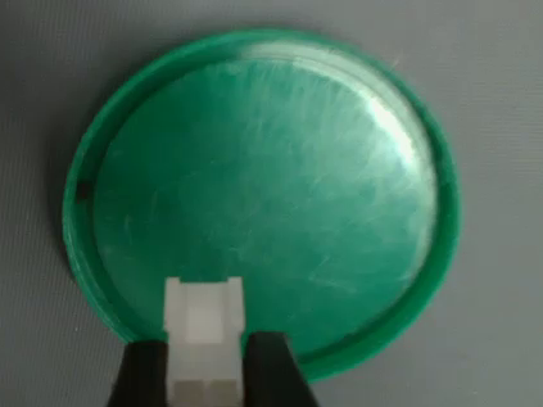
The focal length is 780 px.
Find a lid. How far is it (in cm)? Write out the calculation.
Position in the image: (267, 157)
Opposite edges: (75, 157), (455, 237)
Span in the image = √((455 - 75)² + (237 - 157)²) = 388 px
Real span ≈ 8.3 cm
Depth = focal length · real span / span in the image = 780 · 8.3 / 388 = 16.7 cm
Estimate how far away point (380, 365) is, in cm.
18.7
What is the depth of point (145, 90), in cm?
15.8
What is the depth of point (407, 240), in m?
0.171
